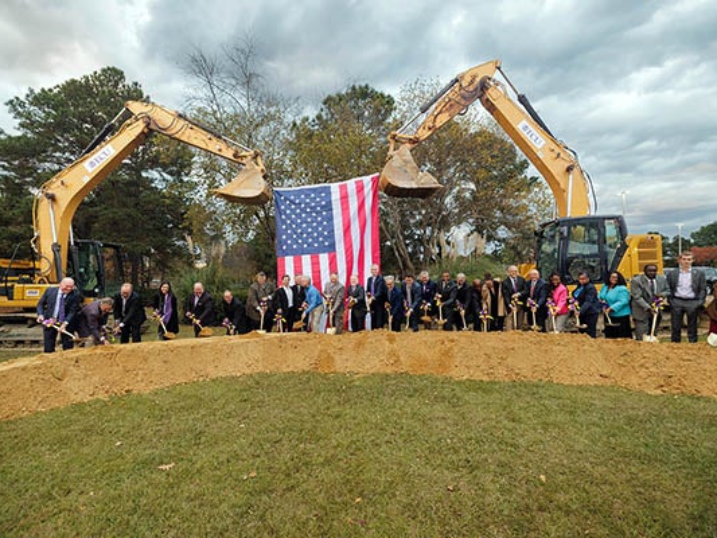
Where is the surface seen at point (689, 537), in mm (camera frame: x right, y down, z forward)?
(1946, 1577, 2347)

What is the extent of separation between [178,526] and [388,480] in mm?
1448

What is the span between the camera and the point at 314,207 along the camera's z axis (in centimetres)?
1111

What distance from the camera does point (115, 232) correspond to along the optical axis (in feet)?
73.6

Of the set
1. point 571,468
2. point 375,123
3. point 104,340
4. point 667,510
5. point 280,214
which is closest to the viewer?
point 667,510

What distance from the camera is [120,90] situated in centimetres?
2349

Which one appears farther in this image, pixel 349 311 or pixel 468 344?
pixel 349 311

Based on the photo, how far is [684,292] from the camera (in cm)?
711

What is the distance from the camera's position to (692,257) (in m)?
6.90

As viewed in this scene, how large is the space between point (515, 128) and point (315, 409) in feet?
26.8

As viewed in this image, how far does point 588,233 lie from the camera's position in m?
8.67

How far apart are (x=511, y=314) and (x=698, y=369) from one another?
12.3ft

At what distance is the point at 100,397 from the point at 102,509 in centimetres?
298

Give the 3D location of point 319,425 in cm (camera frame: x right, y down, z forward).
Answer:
(-40, 159, 405)

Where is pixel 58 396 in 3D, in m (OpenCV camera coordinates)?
(-3.78, 1.60, 5.02)

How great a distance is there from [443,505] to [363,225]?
884cm

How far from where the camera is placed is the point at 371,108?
72.8ft

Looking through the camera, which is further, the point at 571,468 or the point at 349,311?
the point at 349,311

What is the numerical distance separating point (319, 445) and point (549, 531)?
6.27 feet

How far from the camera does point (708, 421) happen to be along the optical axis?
3984mm

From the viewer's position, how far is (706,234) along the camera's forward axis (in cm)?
7603

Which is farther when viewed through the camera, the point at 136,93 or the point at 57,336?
the point at 136,93

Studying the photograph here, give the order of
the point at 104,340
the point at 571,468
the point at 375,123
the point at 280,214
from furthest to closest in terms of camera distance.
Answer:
the point at 375,123 > the point at 280,214 > the point at 104,340 > the point at 571,468
